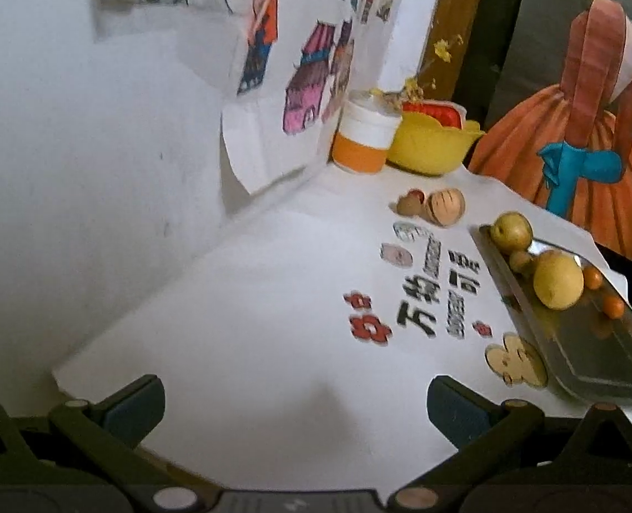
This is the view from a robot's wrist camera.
Checking the big yellow fruit located at (557, 278) against the peach-like fruit located at (445, 206), the farther from the camera turns out to be the peach-like fruit.
From the camera's viewpoint, the closer of the yellow-green pear located at (510, 230) and the steel tray located at (626, 366) is the steel tray.
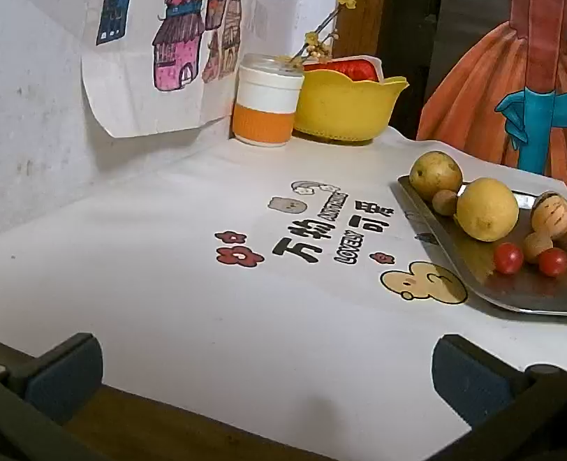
Checking pixel (261, 170) against the large yellow fruit located at (486, 209), the farther from the camera turns out to be pixel (261, 170).
From the camera's viewpoint, the closer of pixel (545, 318) and pixel (366, 189) is pixel (545, 318).
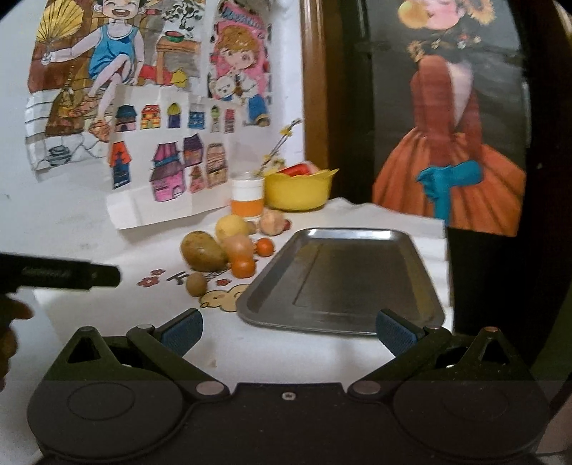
Checking the empty metal tray located at (343, 279) against pixel (258, 182), the farther from the camera turns out to be pixel (258, 182).
From the camera's viewpoint, the closer of the yellow bowl located at (299, 190) and the small brown kiwi-like fruit located at (197, 283) is the small brown kiwi-like fruit.
